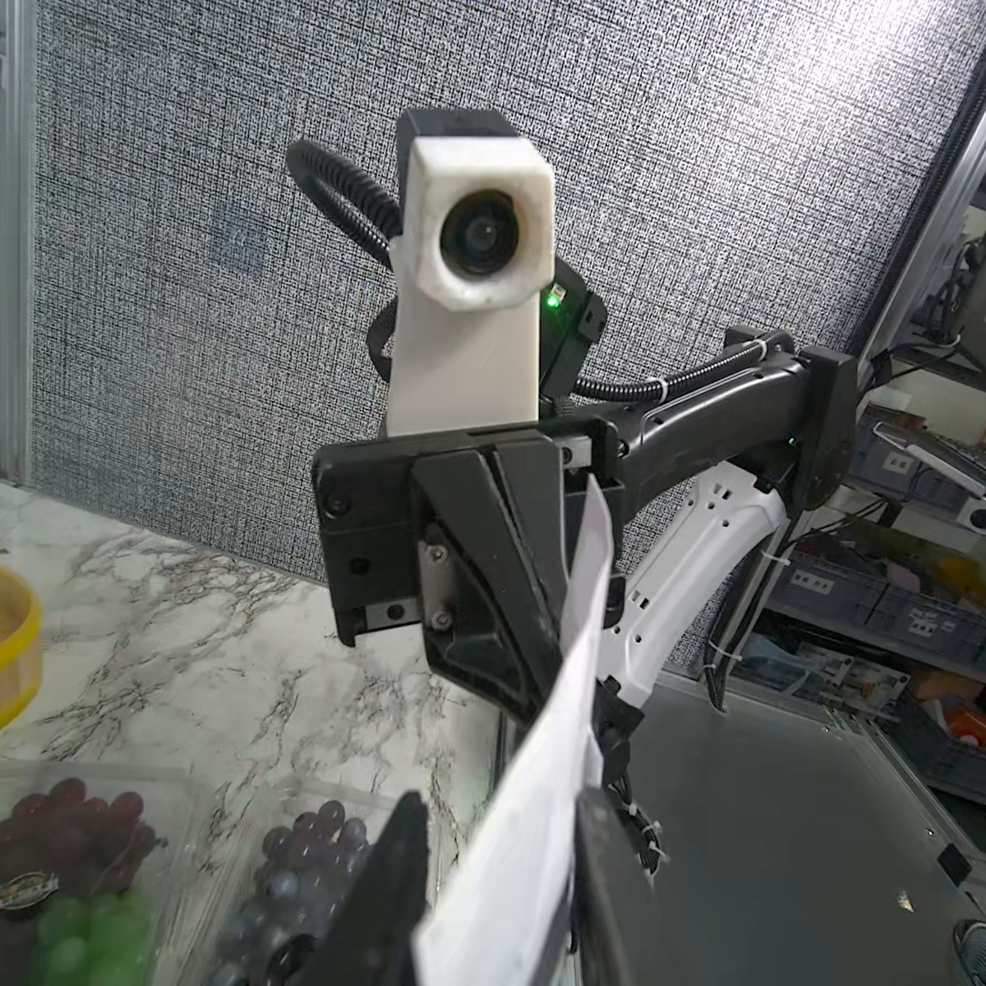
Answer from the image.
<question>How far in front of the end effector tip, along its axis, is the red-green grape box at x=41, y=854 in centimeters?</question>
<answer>11.5 cm</answer>
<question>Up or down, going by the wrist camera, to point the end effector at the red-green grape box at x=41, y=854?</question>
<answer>Down</answer>
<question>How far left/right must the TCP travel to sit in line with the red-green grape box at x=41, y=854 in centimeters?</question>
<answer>Left: 23.3 cm</answer>
